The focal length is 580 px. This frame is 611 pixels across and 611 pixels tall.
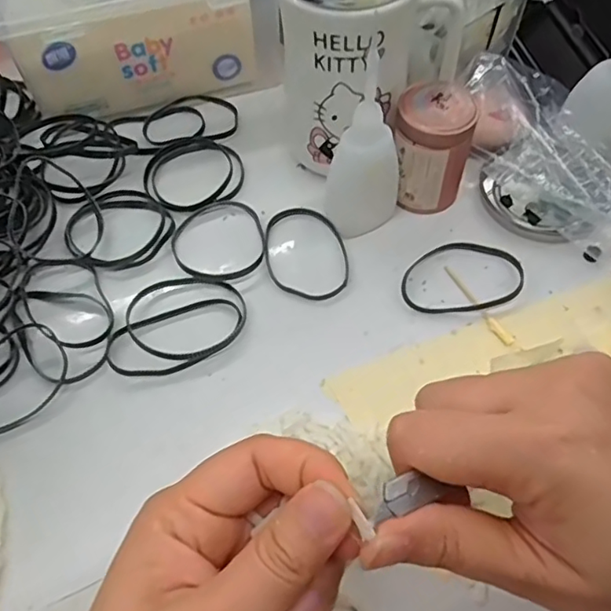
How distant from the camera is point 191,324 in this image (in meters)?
0.314

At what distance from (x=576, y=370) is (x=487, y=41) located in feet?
0.892

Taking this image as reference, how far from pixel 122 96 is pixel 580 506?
1.233 feet

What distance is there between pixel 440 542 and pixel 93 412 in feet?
0.635

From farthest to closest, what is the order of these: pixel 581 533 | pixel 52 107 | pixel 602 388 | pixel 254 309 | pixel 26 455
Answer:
1. pixel 52 107
2. pixel 254 309
3. pixel 26 455
4. pixel 602 388
5. pixel 581 533

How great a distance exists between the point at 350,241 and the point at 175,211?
112 mm

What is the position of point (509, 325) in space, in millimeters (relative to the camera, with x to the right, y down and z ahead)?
(112, 11, 318)

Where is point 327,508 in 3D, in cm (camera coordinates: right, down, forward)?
(0.6, 5.8, 16.5)

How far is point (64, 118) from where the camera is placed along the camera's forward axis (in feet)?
1.306

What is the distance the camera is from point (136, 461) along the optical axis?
28.1cm

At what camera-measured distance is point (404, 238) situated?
352 mm

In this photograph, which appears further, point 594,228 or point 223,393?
point 594,228

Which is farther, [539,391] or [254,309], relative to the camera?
[254,309]

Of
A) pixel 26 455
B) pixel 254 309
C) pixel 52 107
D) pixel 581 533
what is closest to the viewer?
pixel 581 533

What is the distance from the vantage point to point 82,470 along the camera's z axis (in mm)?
277

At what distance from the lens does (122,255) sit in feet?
1.128

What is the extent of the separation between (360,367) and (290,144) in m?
0.173

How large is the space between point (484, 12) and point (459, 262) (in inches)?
6.58

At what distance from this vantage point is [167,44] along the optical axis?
383 mm

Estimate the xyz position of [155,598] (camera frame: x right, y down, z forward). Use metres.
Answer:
(-0.044, 0.086, 0.168)

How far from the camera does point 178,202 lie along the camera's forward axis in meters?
0.364

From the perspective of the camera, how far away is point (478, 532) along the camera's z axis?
0.171 metres

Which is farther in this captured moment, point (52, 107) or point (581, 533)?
point (52, 107)
